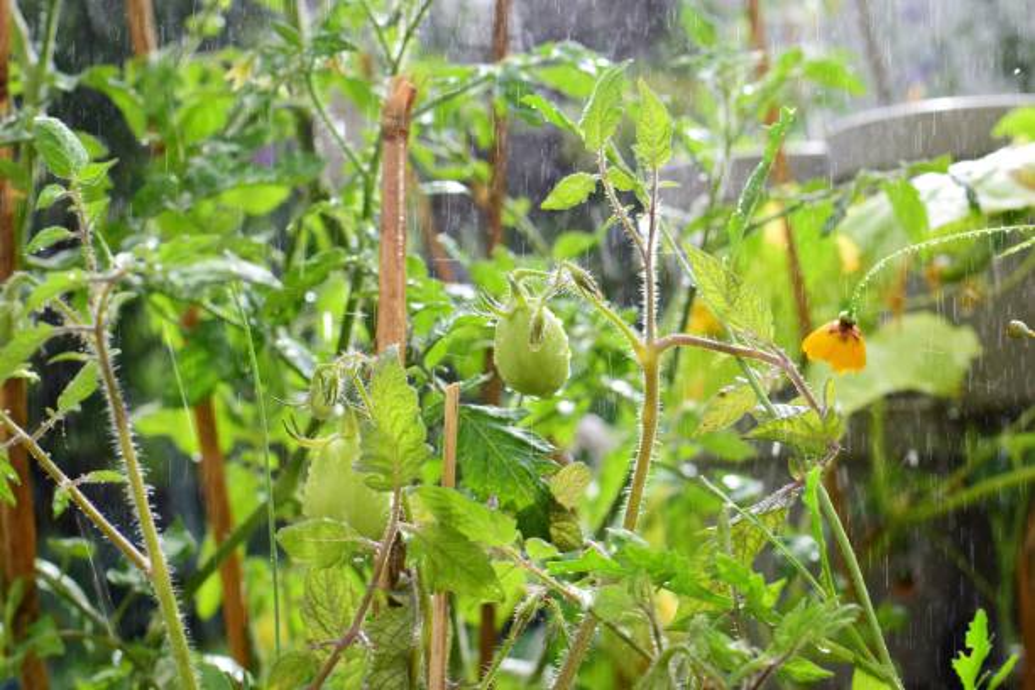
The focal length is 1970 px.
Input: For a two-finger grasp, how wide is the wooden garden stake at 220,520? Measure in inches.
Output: Approximately 0.7 in.
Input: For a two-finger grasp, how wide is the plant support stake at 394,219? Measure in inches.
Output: Approximately 0.5 in.
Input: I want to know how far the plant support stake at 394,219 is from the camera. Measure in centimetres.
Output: Approximately 107.1 cm.
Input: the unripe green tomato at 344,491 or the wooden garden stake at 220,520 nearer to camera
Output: The unripe green tomato.
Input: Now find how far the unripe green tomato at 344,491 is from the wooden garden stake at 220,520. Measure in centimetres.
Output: Approximately 70.0 cm.
